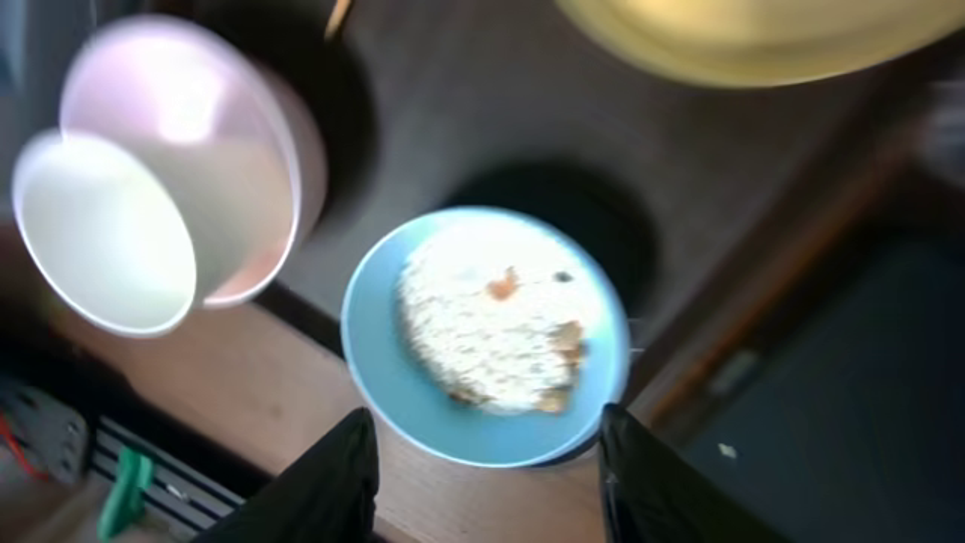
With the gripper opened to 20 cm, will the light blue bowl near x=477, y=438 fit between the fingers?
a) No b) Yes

b

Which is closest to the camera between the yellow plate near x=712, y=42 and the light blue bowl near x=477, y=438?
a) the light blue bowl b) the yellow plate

b

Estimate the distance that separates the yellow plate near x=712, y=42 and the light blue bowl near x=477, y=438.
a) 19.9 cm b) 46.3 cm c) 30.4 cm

a

